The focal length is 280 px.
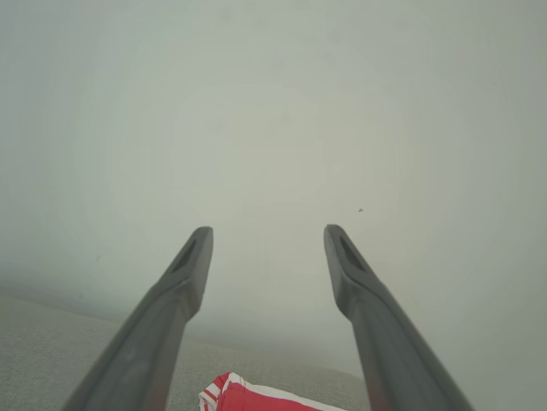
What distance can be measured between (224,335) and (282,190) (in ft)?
0.99

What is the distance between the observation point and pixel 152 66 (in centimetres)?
38.4

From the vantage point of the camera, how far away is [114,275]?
484mm

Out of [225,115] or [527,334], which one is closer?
[225,115]

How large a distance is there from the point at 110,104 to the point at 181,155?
115 millimetres

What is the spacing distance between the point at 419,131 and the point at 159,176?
1.248 feet

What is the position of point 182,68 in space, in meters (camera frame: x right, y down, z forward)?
(-0.119, -0.179, 0.383)

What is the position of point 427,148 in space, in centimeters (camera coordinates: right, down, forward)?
(21.7, -8.1, 40.0)

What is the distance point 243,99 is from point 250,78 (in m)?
0.03

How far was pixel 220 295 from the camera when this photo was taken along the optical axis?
49.3cm

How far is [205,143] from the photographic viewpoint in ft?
1.36

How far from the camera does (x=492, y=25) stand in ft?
1.08

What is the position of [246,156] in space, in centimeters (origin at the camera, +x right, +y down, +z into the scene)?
(-4.0, -7.1, 42.0)

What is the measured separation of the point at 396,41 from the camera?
35.3cm

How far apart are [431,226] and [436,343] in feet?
0.79

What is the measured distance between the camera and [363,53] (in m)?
0.36

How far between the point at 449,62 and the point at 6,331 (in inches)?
24.22

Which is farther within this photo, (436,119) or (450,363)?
(450,363)

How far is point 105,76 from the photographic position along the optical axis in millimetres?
390

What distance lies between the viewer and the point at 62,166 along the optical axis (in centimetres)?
43.0

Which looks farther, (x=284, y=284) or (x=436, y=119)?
(x=284, y=284)
